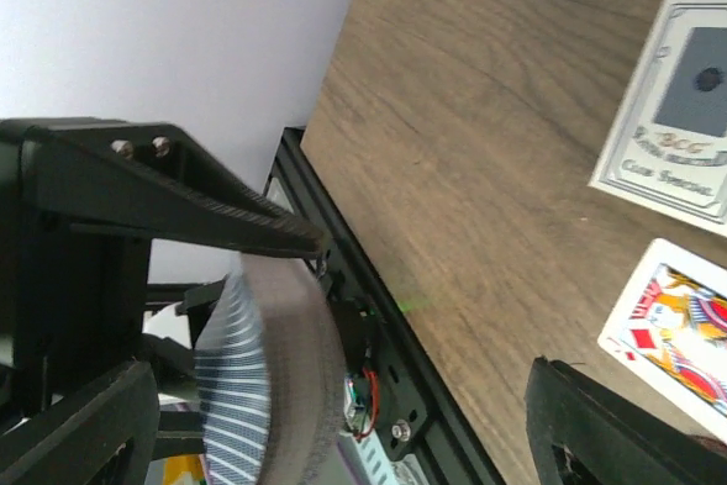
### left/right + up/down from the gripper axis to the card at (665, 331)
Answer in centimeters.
right 14.6, down 6.6

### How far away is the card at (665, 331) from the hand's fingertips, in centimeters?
19.0

